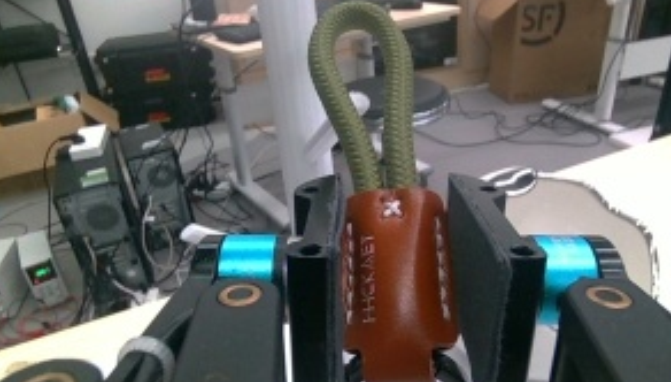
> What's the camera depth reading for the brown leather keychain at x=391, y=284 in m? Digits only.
0.08
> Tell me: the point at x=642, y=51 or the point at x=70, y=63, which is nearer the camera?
point at x=642, y=51
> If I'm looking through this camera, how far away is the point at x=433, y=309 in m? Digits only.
0.08
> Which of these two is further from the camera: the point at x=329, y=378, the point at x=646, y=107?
point at x=646, y=107
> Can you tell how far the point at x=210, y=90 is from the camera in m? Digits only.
2.68
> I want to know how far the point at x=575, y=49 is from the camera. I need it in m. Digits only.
2.65
